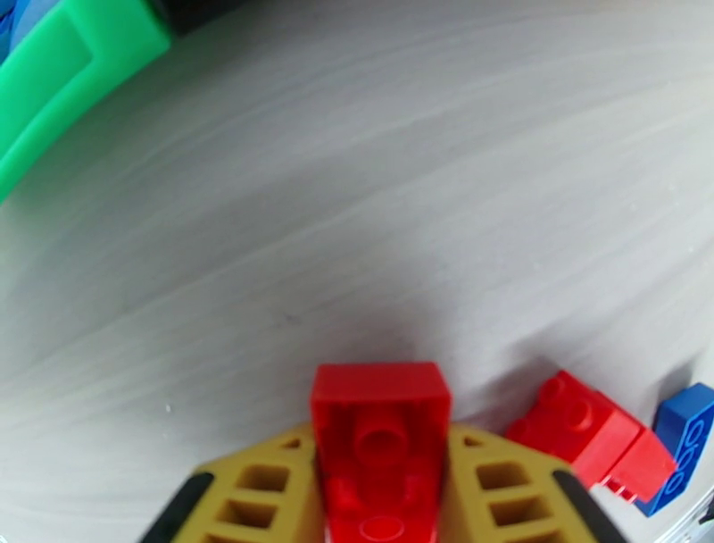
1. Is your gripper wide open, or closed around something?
It is closed around something.
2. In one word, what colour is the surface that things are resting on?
Grey
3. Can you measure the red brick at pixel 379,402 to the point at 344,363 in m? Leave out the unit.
0.026
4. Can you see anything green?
Yes, there is a bright green object in the top left corner.
